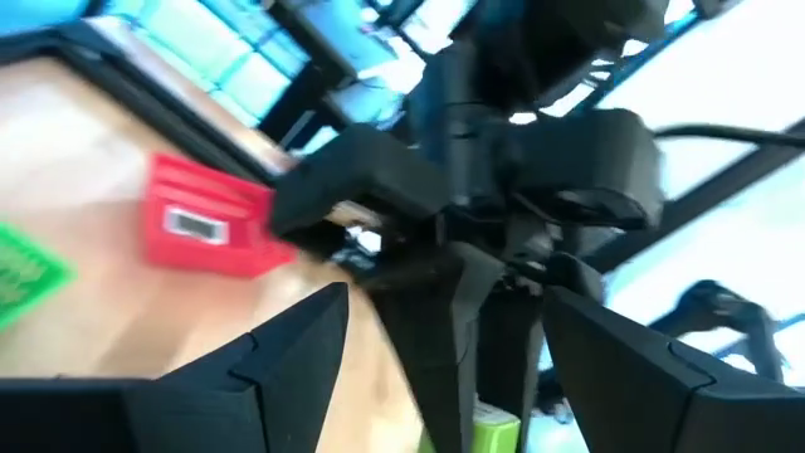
sideways alignment to the green basket near (x=34, y=272)	left by 26 centimetres
fingertips to the green basket near (x=34, y=272) along approach axis	15 centimetres
